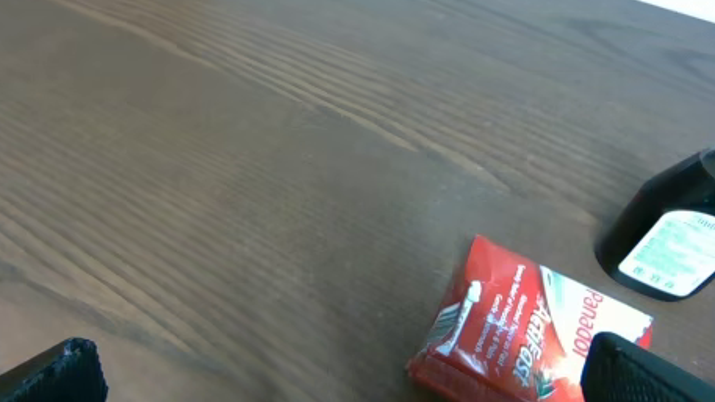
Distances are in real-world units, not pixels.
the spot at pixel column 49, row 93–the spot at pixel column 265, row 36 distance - 6.4 inches.
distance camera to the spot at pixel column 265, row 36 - 15.8 inches.
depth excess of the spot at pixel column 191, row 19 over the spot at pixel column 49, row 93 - 3.1 inches.
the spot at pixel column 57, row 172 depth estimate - 11.2 inches.
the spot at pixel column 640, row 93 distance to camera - 16.3 inches.
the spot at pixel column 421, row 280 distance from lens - 10.6 inches.
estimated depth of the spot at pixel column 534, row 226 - 12.0 inches.
